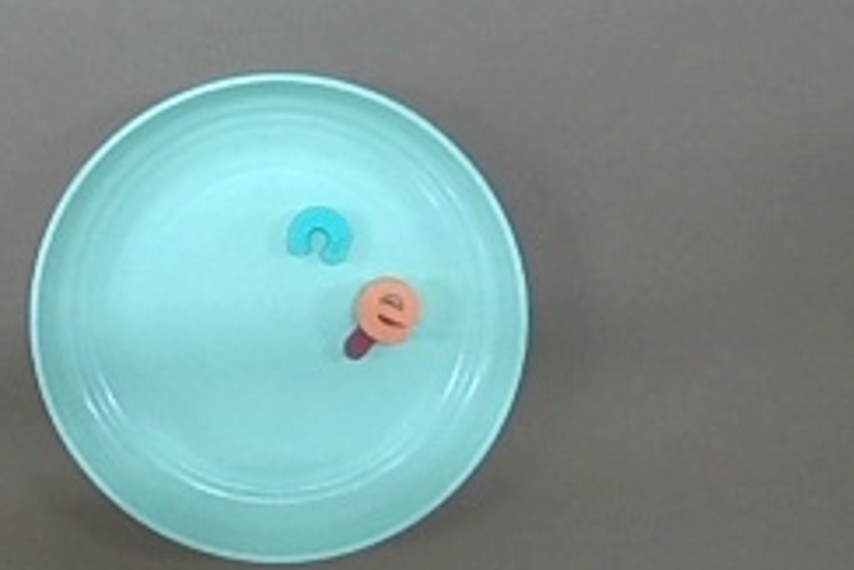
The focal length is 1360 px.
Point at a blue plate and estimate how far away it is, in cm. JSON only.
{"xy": [208, 393], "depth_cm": 55.9}
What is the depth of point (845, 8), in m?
0.558
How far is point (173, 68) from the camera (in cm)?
55.5
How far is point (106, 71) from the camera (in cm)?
55.5
